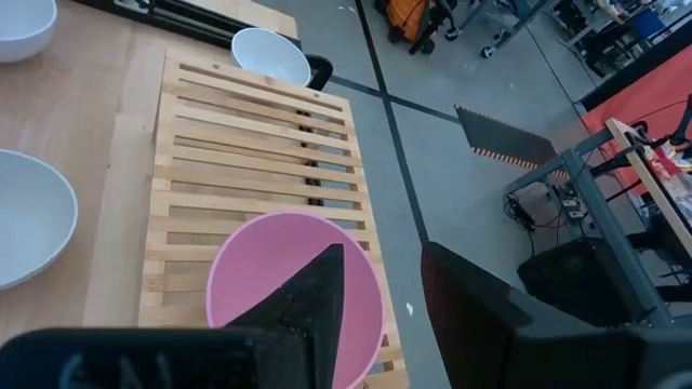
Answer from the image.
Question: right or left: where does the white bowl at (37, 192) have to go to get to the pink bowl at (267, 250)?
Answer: right

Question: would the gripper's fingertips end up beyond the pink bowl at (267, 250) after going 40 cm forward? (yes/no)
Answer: yes

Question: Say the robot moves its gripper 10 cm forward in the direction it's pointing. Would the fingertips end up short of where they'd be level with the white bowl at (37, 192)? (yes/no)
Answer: yes

